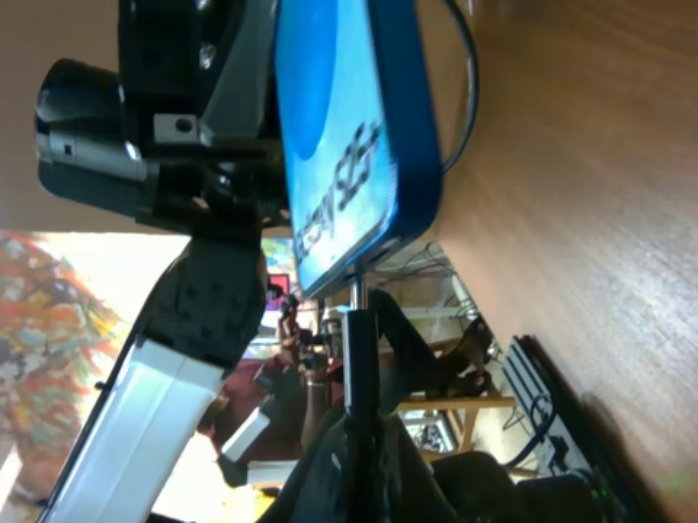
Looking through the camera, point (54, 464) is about 106.6 inches away.
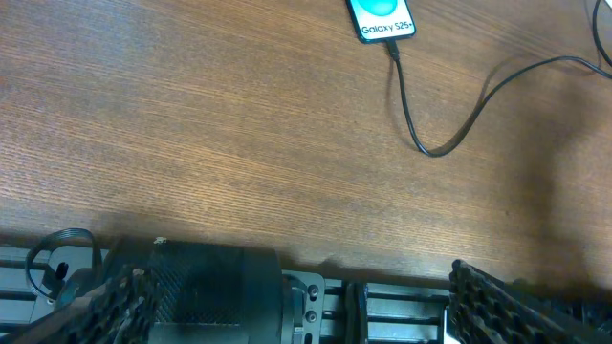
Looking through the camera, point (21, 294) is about 8.6 inches away.
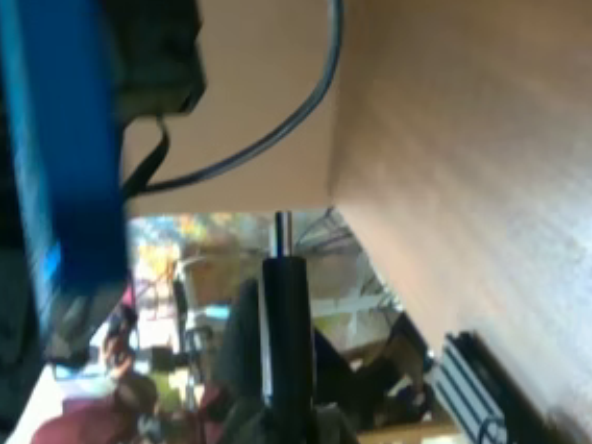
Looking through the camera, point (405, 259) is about 26.7 inches away.
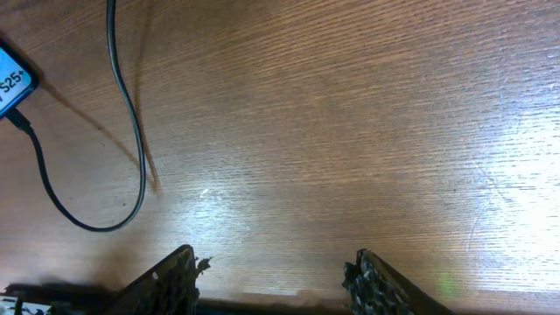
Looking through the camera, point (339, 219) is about 8.8 inches away.
